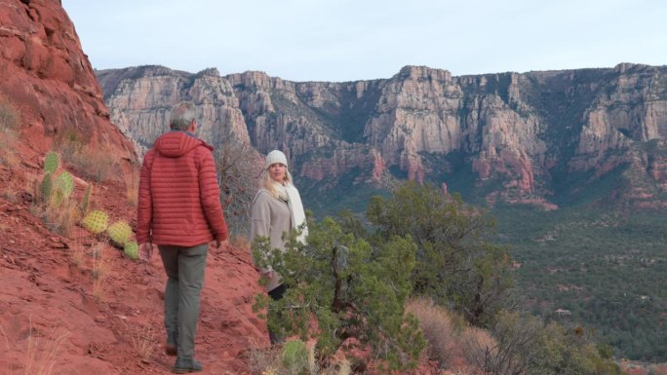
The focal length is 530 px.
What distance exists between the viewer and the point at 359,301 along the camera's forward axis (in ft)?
16.1

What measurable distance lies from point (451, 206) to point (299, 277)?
10856 millimetres

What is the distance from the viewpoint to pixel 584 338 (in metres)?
15.8

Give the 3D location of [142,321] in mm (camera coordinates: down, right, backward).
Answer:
(1269, -1798, -4957)

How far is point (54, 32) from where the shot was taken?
12.4 metres

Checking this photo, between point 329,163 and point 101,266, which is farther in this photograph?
point 329,163

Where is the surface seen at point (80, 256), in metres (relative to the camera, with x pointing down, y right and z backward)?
(0.71, -2.60, -5.41)

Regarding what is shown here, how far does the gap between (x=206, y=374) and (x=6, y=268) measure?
2.04 meters

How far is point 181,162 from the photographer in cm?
383

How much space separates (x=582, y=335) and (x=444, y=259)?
616 centimetres

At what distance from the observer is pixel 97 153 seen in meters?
10.5

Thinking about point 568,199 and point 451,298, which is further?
point 568,199

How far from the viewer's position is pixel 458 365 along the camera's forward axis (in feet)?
24.6

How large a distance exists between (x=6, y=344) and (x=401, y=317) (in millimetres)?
3070

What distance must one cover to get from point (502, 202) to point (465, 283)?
64.8 m

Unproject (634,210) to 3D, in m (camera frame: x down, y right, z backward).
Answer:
(2.74, 35.28, -61.62)

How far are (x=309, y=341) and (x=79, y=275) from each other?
2479 millimetres

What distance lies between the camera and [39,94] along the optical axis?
34.3 ft

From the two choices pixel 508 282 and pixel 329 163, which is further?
pixel 329 163

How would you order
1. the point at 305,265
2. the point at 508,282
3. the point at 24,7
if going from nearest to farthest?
the point at 305,265, the point at 24,7, the point at 508,282

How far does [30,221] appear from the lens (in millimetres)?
5703

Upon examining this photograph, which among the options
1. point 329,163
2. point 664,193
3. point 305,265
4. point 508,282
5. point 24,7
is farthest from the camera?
point 329,163

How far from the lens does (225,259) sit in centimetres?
839
